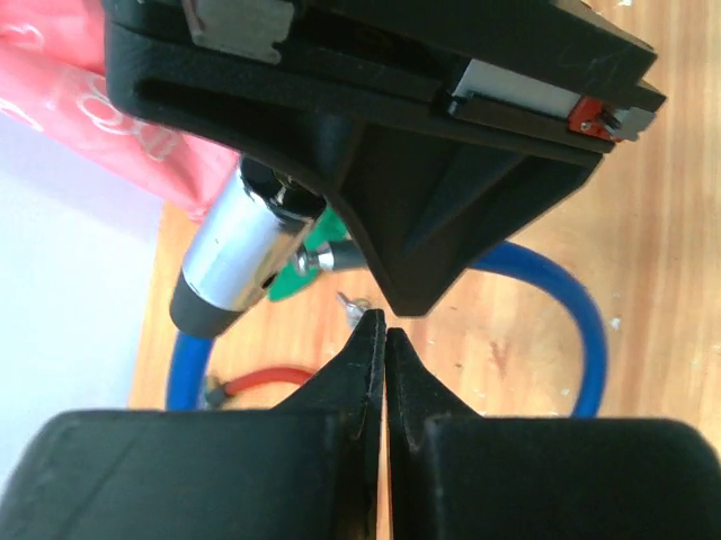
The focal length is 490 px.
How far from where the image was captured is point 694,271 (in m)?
0.230

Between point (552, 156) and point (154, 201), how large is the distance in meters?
0.632

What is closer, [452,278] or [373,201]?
[373,201]

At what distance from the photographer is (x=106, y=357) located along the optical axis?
61.5 centimetres

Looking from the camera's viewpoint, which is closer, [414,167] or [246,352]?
[414,167]

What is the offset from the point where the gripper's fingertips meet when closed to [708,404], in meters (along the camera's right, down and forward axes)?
(0.156, 0.043, 0.068)

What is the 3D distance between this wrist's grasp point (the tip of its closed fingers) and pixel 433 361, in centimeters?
18.8

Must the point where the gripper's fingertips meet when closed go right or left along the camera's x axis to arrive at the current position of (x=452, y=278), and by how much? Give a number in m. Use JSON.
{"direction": "right", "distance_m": 0.021}

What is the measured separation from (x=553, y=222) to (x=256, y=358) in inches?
11.71

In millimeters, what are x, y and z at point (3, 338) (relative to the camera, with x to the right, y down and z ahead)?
(-385, 74, 544)

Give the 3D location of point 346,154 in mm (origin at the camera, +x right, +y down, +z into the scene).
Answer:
(-3, -22, 92)

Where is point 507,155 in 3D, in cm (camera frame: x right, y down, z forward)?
(3.3, -2.5, 10.6)

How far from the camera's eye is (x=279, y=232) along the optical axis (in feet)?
0.394

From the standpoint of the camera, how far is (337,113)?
0.254 ft

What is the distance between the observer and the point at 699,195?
234 mm

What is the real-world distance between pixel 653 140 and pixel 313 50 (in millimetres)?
251

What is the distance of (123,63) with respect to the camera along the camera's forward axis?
6.4 cm

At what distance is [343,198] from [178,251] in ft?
1.789

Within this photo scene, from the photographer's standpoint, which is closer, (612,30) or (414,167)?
(612,30)

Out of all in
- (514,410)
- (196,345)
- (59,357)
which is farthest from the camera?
(59,357)

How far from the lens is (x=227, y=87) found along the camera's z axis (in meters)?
0.069

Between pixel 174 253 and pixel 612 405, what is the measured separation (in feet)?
1.707

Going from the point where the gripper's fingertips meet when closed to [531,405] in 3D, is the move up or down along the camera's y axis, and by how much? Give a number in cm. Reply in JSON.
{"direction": "down", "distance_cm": 5.9}

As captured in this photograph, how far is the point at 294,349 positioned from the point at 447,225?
31.3cm

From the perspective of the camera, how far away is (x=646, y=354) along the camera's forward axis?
23.9cm

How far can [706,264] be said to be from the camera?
0.745ft

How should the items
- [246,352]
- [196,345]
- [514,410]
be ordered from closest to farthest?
[196,345], [514,410], [246,352]
